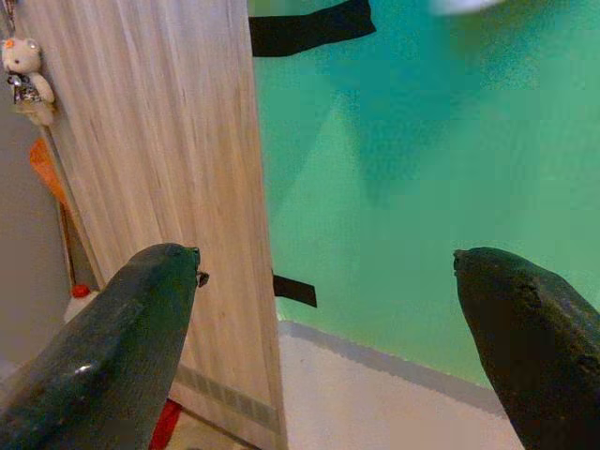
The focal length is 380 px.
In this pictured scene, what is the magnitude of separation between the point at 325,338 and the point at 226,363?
18.66 inches

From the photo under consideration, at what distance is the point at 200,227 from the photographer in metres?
0.538

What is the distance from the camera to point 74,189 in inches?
26.49

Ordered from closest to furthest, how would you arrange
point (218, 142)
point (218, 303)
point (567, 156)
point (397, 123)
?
point (567, 156) < point (397, 123) < point (218, 142) < point (218, 303)

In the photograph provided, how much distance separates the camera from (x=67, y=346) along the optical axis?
57 millimetres

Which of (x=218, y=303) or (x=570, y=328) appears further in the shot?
(x=218, y=303)

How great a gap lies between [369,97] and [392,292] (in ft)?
0.348

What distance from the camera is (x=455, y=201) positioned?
0.578 ft

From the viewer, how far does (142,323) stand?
6.5 centimetres

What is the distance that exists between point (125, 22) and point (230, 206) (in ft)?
0.818

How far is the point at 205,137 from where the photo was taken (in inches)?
18.01

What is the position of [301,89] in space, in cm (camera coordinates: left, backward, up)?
(0.0, -18.9, 6.6)

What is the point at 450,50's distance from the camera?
0.151 metres

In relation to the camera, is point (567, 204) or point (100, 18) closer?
point (567, 204)

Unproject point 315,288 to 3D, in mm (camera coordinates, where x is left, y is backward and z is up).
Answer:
(-9, -241, -42)

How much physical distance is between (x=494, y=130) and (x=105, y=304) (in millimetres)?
156

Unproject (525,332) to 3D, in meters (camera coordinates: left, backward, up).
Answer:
(-0.042, -0.070, -0.020)

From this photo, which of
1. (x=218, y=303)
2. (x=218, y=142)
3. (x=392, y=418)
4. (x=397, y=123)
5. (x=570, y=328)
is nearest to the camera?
(x=570, y=328)

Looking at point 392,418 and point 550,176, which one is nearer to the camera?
point 550,176

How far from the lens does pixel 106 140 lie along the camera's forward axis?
1.849 feet

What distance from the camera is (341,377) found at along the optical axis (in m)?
0.276

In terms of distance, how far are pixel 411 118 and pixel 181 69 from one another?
0.347 metres

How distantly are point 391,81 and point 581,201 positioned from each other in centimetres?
9.2
